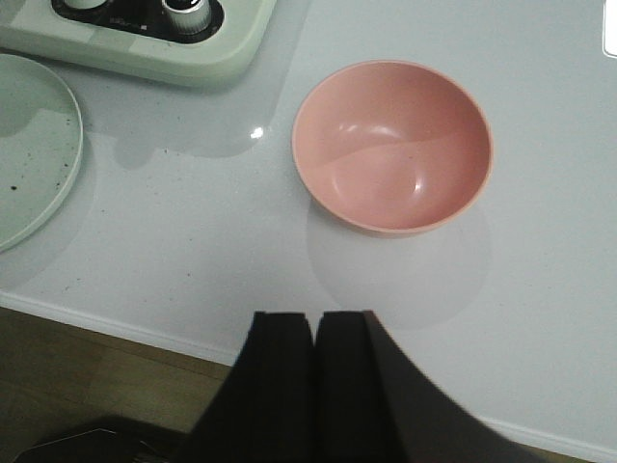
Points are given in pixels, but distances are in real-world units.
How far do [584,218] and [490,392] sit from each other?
0.152 m

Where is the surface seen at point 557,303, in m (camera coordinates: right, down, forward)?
(0.177, 0.058, 0.335)

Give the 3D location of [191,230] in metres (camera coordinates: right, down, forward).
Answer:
(-0.086, 0.007, 0.356)

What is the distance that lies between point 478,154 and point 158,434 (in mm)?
943

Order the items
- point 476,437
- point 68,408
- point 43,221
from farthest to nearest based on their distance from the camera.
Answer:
1. point 68,408
2. point 43,221
3. point 476,437

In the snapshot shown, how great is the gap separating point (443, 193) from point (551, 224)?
8.9cm

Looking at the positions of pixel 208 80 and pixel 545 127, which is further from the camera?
pixel 545 127

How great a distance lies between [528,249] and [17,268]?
1.215 feet

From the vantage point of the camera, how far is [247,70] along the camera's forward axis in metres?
0.414

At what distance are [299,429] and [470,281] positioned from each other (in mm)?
295

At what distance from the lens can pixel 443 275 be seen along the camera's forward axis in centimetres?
34.3

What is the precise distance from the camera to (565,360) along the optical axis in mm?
320

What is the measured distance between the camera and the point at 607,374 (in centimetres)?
31.6

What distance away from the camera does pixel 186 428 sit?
1.011 meters

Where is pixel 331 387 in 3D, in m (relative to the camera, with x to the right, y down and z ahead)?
(0.005, 0.030, 0.085)

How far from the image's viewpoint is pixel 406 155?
367 millimetres

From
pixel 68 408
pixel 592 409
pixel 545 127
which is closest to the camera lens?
pixel 592 409

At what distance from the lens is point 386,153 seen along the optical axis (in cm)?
36.9

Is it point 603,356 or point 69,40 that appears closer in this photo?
point 603,356

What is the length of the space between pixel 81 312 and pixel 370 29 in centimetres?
33.5

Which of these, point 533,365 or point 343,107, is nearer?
point 533,365

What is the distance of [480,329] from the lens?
0.328m

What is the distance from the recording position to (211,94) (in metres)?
0.404
